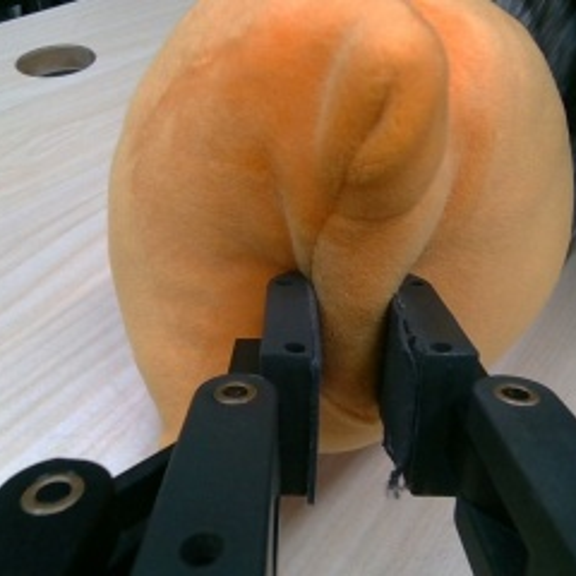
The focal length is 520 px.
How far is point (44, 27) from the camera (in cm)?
37.3
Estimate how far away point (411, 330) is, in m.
0.082
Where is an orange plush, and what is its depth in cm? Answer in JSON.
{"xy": [344, 150], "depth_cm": 9.4}
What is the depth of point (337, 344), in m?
0.095
